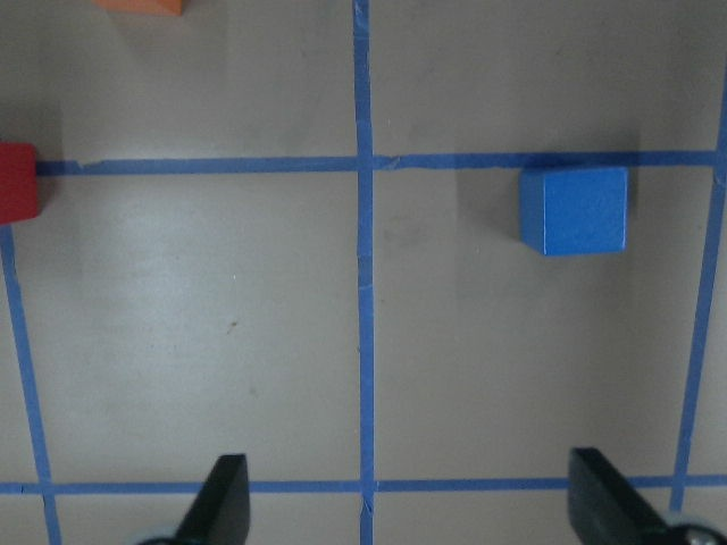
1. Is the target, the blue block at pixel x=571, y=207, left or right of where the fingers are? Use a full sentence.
Horizontally, the blue block at pixel x=571, y=207 is offset from the gripper to the right.
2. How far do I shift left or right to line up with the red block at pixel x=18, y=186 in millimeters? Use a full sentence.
Compared with the fingertips, the red block at pixel x=18, y=186 sits off to the side by 234 millimetres to the left.
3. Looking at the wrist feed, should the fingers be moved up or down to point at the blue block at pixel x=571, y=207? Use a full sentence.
From the wrist cam's viewpoint, getting the tool on the blue block at pixel x=571, y=207 means going up.
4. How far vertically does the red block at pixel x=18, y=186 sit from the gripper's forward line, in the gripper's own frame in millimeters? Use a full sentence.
For the arm to point straight at the red block at pixel x=18, y=186, its up/down shift in the gripper's own frame is 97 millimetres up.
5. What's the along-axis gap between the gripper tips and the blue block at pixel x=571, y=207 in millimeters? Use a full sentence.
In the gripper's forward direction, the gap from the tips to the blue block at pixel x=571, y=207 measures 154 millimetres.
